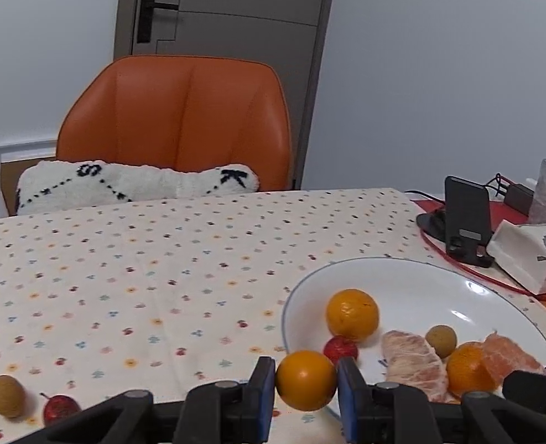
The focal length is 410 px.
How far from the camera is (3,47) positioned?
1227mm

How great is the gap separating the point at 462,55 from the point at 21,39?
152.3cm

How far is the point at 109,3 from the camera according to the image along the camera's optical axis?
4.370 feet

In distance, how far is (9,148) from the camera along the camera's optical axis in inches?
55.25

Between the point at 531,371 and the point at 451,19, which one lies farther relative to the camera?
the point at 451,19

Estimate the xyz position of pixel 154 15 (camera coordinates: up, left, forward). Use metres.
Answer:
(0.804, 0.469, 1.412)

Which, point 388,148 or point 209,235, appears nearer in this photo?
point 209,235

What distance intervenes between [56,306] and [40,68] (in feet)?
4.702

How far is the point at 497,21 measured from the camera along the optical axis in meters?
0.888

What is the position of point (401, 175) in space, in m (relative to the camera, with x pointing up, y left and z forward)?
(0.159, -0.423, 1.318)

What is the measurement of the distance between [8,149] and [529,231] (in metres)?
1.716

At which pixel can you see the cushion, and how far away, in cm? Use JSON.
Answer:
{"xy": [136, 182], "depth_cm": 71.0}

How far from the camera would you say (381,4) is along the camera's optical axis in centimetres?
132.9

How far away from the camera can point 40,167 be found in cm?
70.8

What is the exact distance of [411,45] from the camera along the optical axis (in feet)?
3.986

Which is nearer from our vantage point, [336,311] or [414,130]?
[336,311]

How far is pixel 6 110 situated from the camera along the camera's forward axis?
1338 mm

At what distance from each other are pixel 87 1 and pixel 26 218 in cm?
128.0
